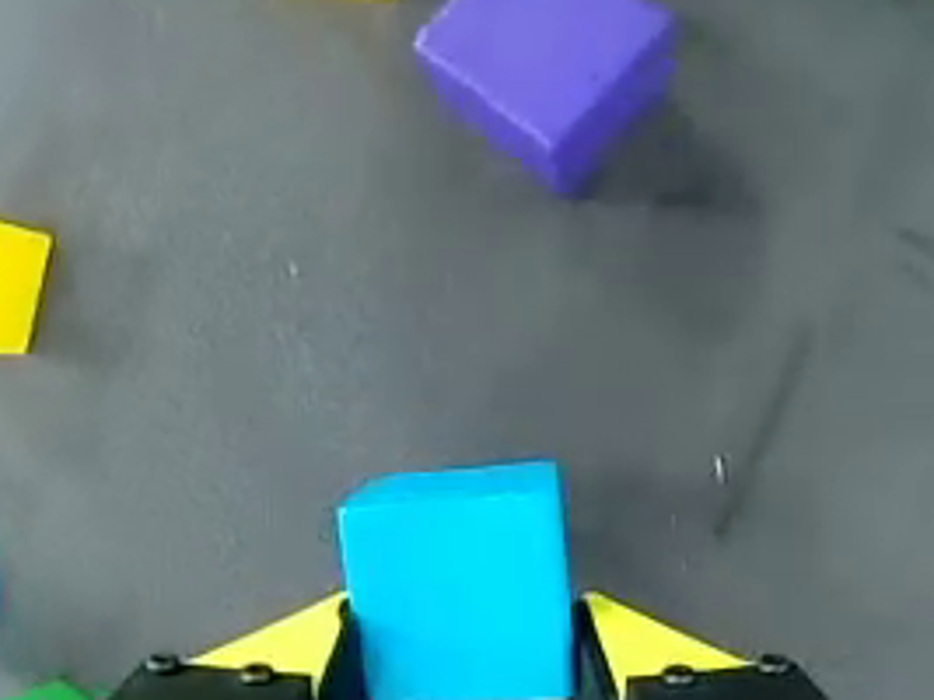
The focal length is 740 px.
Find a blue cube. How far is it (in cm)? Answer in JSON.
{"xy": [453, 554], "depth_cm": 9.7}
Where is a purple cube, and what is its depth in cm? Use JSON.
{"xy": [547, 54], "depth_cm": 10.7}
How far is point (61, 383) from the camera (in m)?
0.153
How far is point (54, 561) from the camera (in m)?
0.152
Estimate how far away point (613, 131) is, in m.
0.129
